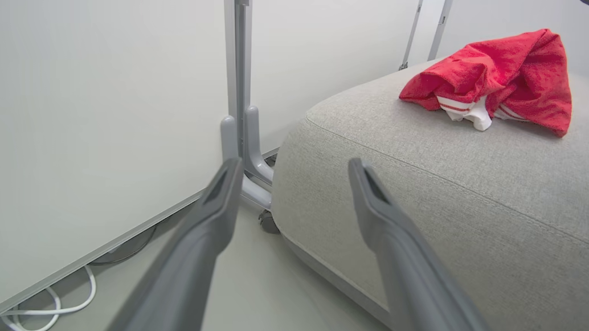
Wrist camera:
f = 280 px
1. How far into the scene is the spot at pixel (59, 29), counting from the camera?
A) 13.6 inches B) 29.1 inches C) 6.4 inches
A
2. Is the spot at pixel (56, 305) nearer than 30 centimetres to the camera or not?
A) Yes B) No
B
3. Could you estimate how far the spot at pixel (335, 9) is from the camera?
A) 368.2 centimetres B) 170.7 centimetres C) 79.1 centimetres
C
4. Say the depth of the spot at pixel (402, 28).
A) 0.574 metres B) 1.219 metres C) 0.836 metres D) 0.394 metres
B
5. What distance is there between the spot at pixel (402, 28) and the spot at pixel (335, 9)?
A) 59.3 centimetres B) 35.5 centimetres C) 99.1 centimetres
A
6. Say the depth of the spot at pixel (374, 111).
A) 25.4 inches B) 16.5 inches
B
